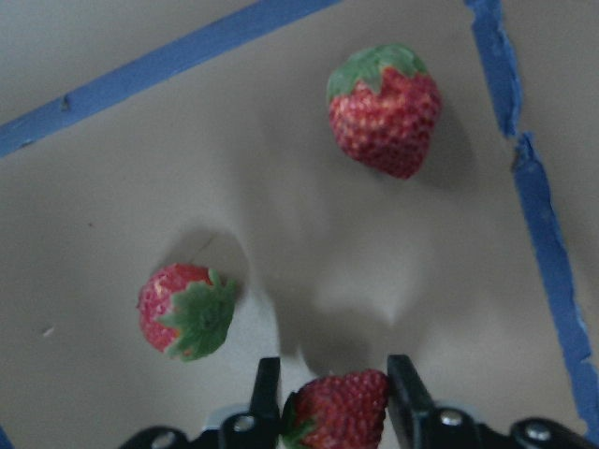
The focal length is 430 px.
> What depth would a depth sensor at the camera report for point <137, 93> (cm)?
~14.6 centimeters.
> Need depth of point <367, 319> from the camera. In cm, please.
~15.9 centimeters.
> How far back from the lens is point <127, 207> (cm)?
~15.7 centimeters.
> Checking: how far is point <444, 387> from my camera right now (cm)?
~16.3 centimeters.
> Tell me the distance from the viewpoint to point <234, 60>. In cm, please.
~14.0 centimeters.
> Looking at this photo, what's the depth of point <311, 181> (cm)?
~14.8 centimeters.
